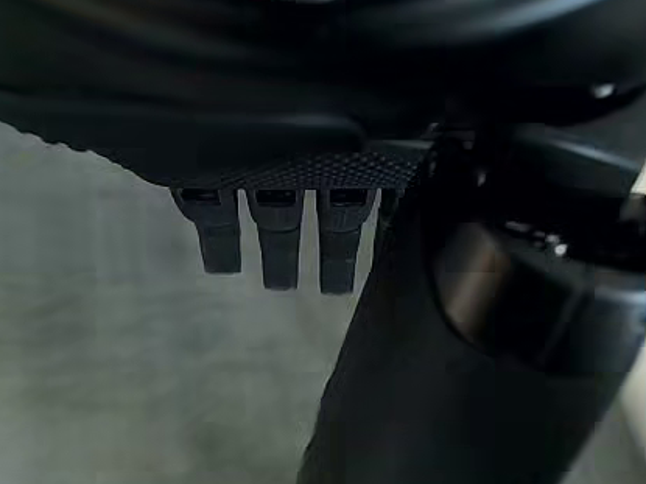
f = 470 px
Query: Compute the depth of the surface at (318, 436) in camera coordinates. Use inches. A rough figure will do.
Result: 3 inches
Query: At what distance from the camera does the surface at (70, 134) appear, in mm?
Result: 62 millimeters
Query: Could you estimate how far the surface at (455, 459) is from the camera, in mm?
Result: 61 millimeters
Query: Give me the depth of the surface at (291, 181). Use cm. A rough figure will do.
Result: 9 centimeters
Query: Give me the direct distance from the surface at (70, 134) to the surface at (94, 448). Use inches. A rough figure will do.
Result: 21 inches
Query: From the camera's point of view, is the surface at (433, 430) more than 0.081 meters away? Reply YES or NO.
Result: NO
